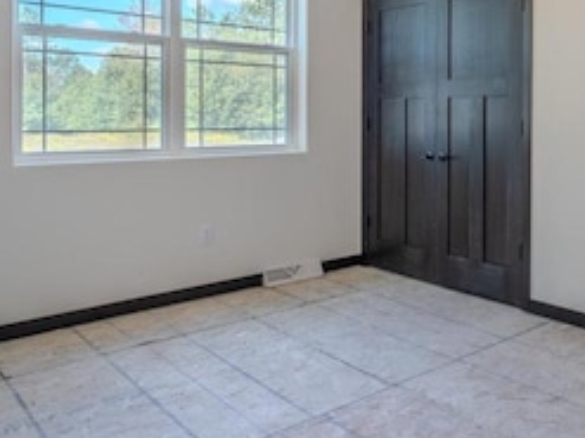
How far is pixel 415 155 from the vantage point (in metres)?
4.32

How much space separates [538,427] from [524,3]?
7.61ft

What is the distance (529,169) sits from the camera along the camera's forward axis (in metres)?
3.50

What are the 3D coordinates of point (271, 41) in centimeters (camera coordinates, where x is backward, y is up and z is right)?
(-438, 128, -13)

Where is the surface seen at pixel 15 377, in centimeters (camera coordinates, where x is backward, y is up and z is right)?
(-323, -66, -117)

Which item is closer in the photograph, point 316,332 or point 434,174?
point 316,332

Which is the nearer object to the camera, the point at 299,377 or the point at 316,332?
the point at 299,377

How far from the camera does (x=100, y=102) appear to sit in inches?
152

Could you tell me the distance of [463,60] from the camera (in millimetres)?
3849

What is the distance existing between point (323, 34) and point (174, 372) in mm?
2542

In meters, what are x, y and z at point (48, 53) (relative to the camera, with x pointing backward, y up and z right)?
(-3.65, 0.95, -1.30)

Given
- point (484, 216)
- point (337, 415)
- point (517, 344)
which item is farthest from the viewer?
point (484, 216)

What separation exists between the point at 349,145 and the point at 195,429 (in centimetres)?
263

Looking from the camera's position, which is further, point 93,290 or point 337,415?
point 93,290

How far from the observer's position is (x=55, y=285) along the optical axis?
3.80 meters

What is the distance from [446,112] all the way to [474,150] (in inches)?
13.8

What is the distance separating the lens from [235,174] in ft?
14.0

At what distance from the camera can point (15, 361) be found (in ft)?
11.2

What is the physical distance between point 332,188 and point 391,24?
4.26ft

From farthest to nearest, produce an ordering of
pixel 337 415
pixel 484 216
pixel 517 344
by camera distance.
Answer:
pixel 484 216
pixel 517 344
pixel 337 415

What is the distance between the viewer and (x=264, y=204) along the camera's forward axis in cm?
441

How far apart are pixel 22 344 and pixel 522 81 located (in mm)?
3043

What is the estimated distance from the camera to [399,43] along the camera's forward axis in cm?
432
